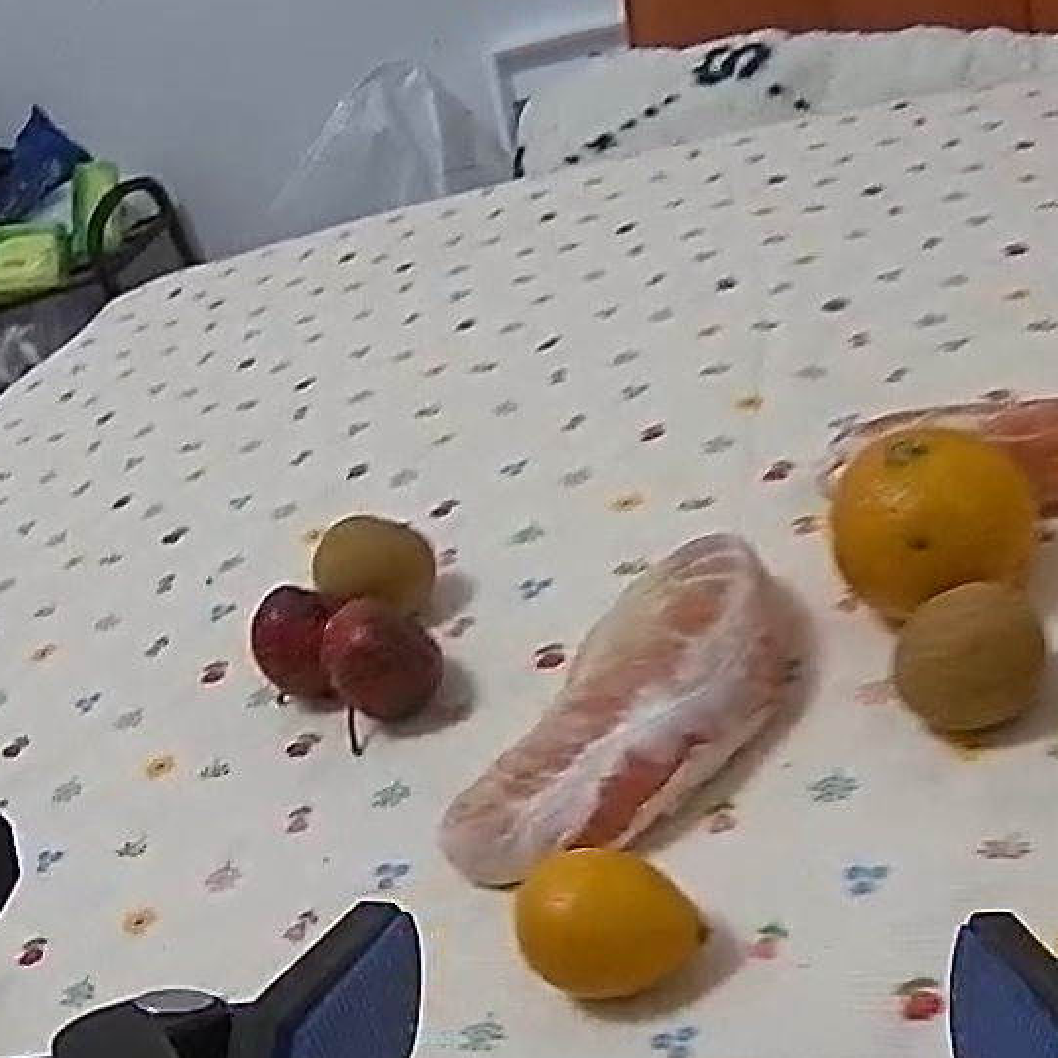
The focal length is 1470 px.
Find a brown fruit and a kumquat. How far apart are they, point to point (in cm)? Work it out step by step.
Brown fruit: pixel (972, 653), depth ≈ 24.5 cm
Kumquat: pixel (608, 917), depth ≈ 22.0 cm
Offset in the image plane ≈ 7.2 cm
Depth offset = 24.5 − 22.0 = 2.5 cm
Total distance = √(offset in the image plane² + depth offset²) = √(7.2² + 2.5²) = 7.6 cm
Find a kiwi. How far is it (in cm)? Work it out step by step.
Location: (376, 559)
Edge pixels: (316, 546), (435, 579)
Size in the image = √((435 − 316)² + (579 − 546)²) = 123 px
True size ≈ 2.9 cm
Depth = focal length × true size ÷ size in the image = 1470 × 2.9 ÷ 123 = 34.7 cm
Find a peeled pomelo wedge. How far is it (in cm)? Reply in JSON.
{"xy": [646, 703], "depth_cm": 25.7}
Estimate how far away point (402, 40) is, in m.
1.777
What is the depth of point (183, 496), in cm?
42.4
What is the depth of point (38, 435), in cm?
50.6
